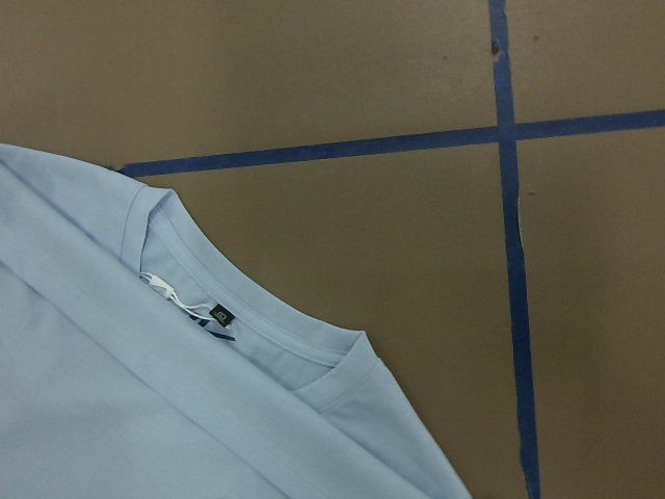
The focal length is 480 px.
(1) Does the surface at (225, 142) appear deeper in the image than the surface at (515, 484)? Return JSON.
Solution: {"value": true}
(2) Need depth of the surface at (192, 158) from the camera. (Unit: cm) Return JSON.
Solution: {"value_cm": 32.2}
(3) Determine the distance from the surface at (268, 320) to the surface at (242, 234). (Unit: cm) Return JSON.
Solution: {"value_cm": 5.8}
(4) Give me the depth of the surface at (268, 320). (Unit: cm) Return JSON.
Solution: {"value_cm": 30.4}
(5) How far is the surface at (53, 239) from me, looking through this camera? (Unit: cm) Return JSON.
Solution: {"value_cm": 33.4}
